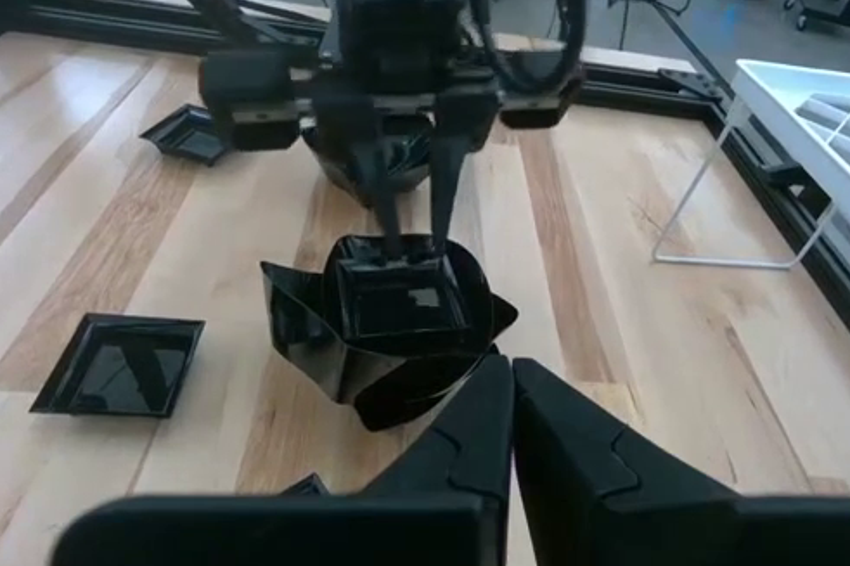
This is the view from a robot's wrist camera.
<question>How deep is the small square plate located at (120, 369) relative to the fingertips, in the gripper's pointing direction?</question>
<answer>Roughly 15.9 centimetres ahead of the tips.</answer>
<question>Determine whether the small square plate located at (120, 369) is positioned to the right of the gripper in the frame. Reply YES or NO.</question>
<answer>NO.</answer>
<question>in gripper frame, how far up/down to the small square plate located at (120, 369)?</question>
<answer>It's 8.8 centimetres down.</answer>
